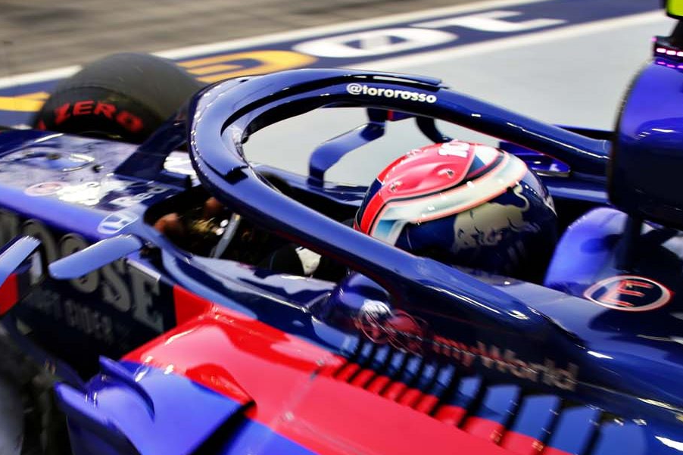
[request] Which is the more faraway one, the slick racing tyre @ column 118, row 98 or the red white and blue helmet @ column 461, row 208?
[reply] the slick racing tyre
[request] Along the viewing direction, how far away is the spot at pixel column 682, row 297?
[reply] 2.07 metres
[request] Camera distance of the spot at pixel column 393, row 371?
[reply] 2.18 metres
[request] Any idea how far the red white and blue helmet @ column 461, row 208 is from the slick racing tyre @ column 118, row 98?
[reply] 1.69 metres
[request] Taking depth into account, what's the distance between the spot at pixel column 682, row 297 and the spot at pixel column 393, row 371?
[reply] 0.45 metres
